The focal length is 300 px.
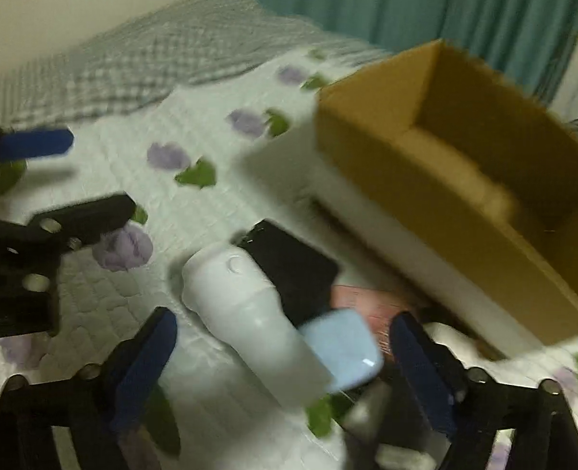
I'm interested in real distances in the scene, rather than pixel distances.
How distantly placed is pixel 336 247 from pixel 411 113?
17.0cm

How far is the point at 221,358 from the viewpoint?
15.3 centimetres

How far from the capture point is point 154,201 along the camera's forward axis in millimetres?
215

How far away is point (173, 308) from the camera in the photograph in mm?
168

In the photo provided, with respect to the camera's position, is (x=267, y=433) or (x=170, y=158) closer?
(x=267, y=433)

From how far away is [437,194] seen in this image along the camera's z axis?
0.444 ft

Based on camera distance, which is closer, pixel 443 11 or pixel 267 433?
pixel 267 433

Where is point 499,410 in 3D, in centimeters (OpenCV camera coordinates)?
(5.7, 4.8, 5.4)

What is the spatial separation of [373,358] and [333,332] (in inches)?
1.16

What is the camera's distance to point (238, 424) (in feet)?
0.42

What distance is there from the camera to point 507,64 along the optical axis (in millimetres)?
1288

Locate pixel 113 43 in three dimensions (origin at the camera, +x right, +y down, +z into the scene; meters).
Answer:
(-0.351, -0.381, 0.422)

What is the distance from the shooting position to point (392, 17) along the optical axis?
121.0 cm

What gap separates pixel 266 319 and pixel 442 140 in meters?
0.28

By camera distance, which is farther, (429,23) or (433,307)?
(429,23)

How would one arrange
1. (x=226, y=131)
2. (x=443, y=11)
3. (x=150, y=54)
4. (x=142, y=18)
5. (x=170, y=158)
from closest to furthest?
(x=170, y=158), (x=226, y=131), (x=150, y=54), (x=142, y=18), (x=443, y=11)

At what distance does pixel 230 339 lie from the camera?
0.14m

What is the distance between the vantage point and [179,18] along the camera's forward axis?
0.53m

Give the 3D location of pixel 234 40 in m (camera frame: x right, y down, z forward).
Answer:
(-0.095, -0.343, 0.436)

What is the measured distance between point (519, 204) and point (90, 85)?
53.1 centimetres

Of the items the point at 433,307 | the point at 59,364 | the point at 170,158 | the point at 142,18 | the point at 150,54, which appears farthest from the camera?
the point at 142,18

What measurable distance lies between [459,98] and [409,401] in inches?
10.83

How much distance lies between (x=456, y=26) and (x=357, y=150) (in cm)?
216.7
